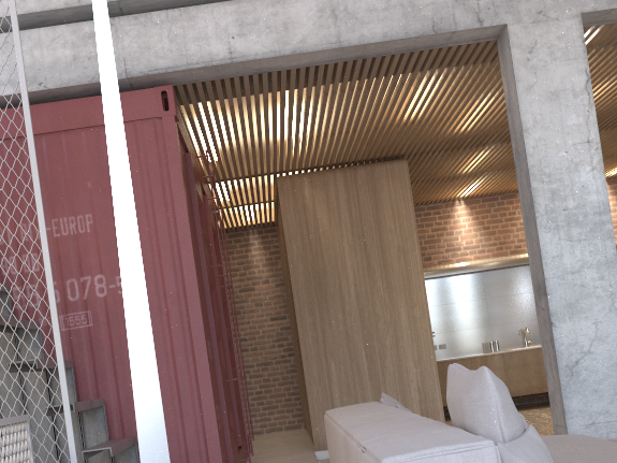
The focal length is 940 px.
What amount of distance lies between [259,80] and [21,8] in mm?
1899

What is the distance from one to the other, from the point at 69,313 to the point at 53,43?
6.27ft

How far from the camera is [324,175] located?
35.2 feet

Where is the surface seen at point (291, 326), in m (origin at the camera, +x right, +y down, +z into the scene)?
(-0.26, 1.43, 14.20)

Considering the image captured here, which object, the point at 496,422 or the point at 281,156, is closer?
the point at 496,422

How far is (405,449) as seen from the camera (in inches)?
104

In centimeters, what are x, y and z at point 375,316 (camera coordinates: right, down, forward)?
(74, 95, 1052)

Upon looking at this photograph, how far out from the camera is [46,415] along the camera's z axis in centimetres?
550

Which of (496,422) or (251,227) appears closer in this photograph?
(496,422)

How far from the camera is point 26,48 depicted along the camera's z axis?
6.81 m

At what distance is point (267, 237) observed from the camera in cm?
1462

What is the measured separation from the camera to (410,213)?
421 inches

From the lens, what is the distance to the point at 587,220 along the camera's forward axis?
6.75 m

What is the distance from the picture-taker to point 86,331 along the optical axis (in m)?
6.65

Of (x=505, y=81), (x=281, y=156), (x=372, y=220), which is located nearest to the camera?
(x=505, y=81)

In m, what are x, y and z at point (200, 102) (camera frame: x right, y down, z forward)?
(-0.89, -1.04, 7.81)

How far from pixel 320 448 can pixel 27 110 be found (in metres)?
5.82

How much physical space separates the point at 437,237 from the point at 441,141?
4322mm

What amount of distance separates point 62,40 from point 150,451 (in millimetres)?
4755

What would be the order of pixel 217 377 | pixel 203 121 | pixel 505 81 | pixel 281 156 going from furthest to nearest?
pixel 281 156 → pixel 203 121 → pixel 217 377 → pixel 505 81

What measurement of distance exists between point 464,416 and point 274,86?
16.3 ft

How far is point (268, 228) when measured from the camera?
14643 mm

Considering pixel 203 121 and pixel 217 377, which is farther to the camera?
pixel 203 121
